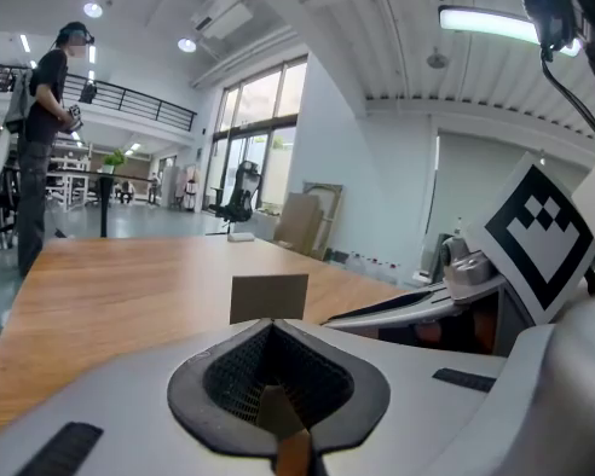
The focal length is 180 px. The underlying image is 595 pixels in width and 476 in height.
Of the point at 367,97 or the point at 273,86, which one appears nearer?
the point at 367,97

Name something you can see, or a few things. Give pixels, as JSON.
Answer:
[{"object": "pen holder", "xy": [269, 297]}]

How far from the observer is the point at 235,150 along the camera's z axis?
415.5cm

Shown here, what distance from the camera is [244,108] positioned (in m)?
3.952

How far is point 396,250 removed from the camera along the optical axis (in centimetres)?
244.7

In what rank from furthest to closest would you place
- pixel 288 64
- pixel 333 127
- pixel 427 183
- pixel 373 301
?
1. pixel 288 64
2. pixel 333 127
3. pixel 427 183
4. pixel 373 301

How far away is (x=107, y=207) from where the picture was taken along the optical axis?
0.862 meters

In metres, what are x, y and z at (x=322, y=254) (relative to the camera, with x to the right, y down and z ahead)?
(0.368, 0.241, 2.717)

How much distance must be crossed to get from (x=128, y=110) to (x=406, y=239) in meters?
6.860

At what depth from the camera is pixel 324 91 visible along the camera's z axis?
8.971 feet

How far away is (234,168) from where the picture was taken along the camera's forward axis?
13.716 ft

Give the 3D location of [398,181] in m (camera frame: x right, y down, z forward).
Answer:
(1.423, -0.763, 2.389)

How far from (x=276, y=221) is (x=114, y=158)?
2.379 m

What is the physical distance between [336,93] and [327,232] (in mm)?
2395

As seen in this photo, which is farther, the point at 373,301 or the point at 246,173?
the point at 246,173

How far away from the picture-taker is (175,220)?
313.9 cm

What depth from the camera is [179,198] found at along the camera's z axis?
4212 mm

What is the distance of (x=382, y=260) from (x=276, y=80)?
4.475 meters
